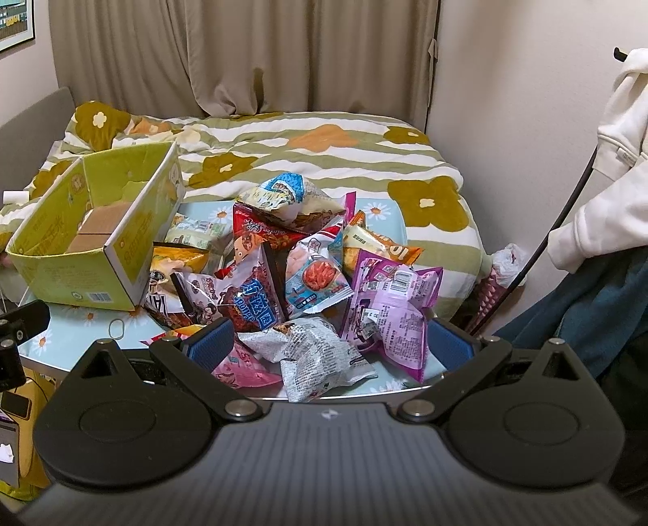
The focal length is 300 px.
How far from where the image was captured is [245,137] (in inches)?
45.84

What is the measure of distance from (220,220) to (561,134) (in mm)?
882

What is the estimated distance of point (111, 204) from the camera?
0.525 m

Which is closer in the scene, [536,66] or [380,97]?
[536,66]

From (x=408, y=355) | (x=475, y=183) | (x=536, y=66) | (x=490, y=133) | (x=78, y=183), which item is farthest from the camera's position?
(x=475, y=183)

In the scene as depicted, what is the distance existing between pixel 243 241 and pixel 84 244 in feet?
1.210

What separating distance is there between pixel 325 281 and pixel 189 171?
89.2cm

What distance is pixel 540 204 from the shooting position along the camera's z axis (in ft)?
2.412

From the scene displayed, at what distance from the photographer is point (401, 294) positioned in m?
0.298

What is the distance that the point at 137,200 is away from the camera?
354 millimetres

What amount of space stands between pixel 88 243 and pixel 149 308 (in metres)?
0.262

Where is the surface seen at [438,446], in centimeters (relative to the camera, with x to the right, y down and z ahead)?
(2.0, 3.6, 4.4)

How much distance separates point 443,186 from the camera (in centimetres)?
89.5

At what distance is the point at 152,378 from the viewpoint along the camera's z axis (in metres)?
0.078

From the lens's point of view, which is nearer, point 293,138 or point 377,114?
point 293,138

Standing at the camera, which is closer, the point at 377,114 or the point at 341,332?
the point at 341,332

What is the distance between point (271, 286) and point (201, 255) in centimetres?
9.2

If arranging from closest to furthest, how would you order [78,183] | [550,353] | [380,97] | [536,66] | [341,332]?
[550,353] < [341,332] < [78,183] < [536,66] < [380,97]

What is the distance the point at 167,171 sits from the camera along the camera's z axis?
1.470ft

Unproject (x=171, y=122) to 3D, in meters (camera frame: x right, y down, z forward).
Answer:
(-0.795, -0.653, 1.291)

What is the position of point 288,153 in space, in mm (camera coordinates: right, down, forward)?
(-138, -345, 1032)

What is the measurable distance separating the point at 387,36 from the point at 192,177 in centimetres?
113.4

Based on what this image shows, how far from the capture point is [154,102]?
1.344 m
